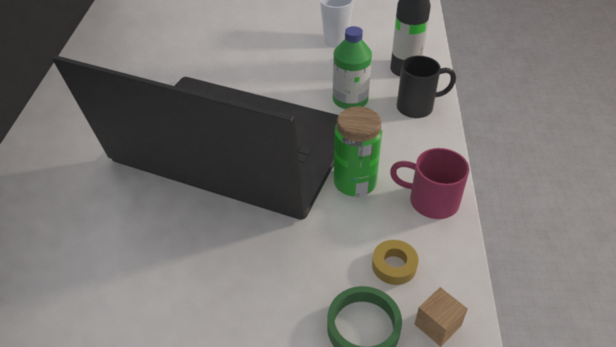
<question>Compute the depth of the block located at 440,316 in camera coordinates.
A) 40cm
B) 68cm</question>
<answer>B</answer>
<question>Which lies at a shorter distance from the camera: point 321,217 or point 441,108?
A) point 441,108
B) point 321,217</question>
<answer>B</answer>
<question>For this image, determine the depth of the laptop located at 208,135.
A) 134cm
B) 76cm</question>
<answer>B</answer>
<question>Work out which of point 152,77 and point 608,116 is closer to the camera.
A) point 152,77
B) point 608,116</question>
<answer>A</answer>
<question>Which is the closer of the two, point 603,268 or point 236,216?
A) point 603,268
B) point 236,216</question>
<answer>B</answer>
